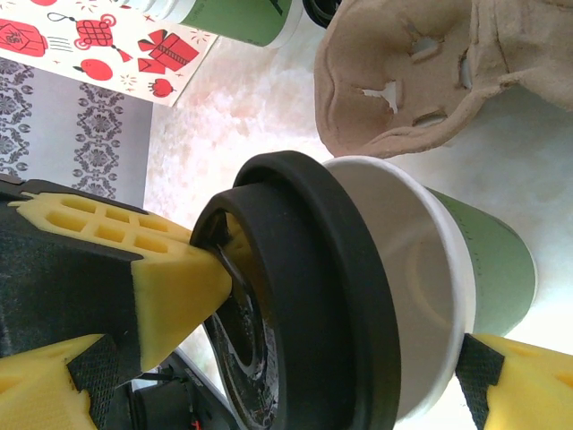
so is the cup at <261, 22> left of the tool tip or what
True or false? true
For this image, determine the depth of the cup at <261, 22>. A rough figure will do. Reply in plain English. The camera depth at the cup at <261, 22> is 29 centimeters.
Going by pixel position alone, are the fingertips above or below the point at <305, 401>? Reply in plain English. The fingertips appear above the point at <305, 401> in the image.
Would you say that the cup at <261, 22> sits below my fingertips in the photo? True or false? False.
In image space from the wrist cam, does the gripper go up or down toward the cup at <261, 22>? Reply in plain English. As shown by the wrist cam, the gripper reaches the cup at <261, 22> in aim by moving up.
